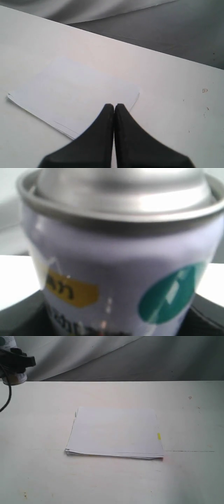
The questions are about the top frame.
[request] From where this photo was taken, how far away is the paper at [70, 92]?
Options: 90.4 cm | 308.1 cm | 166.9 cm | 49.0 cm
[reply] 49.0 cm
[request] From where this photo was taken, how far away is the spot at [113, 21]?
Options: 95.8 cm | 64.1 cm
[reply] 95.8 cm
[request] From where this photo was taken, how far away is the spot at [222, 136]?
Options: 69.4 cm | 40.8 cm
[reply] 40.8 cm
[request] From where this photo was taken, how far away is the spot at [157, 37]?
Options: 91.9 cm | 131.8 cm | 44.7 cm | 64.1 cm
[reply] 91.9 cm
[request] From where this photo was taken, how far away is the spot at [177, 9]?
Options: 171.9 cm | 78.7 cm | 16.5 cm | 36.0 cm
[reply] 78.7 cm
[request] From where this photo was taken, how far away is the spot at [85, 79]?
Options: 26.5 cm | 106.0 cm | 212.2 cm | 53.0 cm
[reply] 53.0 cm
